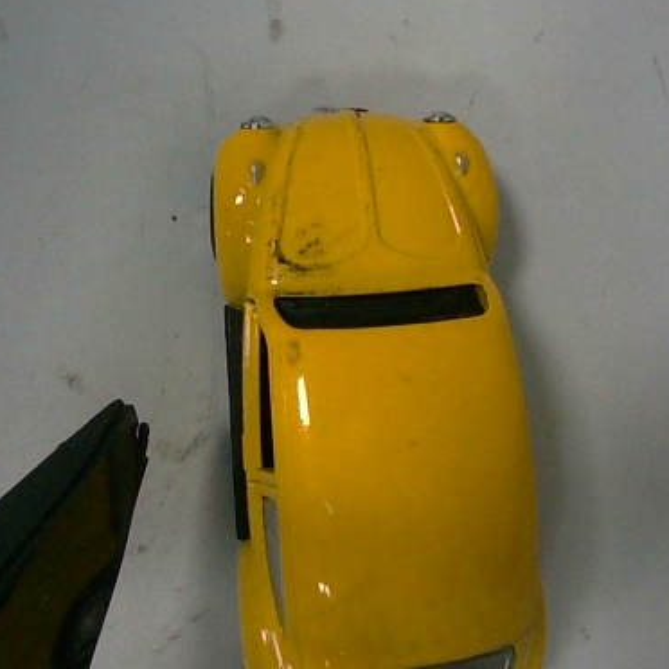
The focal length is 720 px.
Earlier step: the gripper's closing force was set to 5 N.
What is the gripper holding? The gripper isn't holding anything.
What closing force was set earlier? 5 N
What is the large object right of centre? A yellow toy car
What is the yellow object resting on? A light grey surface
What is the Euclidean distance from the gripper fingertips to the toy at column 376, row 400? Around 0.6 centimeters, I'd say.
